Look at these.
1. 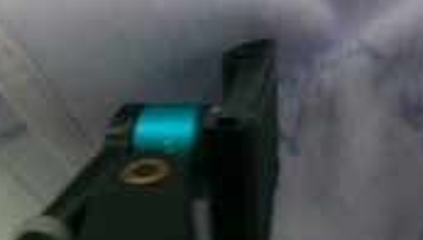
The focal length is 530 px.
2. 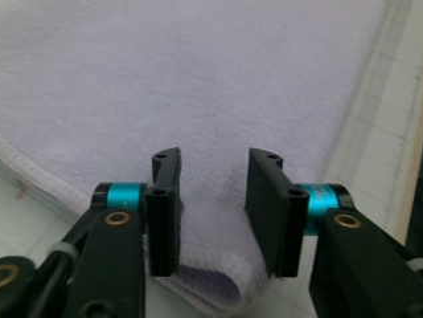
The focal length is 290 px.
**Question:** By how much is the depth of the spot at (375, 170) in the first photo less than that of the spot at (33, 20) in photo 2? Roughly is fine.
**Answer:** 6 centimetres

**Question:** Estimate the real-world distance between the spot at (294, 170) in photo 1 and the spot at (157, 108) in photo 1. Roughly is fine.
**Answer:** 3 centimetres

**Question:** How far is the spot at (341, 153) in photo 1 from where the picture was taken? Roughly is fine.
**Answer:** 10 centimetres

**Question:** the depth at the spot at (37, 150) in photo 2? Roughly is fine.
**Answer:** 10 centimetres

